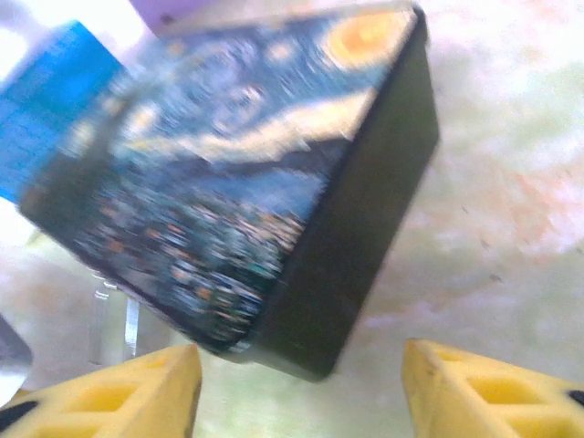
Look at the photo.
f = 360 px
camera depth of the surface at (229, 234): 14 centimeters
the surface at (182, 227) / the surface at (5, 248) distance: 39 centimeters
the surface at (531, 345) range from camera: 15 centimeters
farther of the surface at (5, 248) and the surface at (312, 389): the surface at (5, 248)
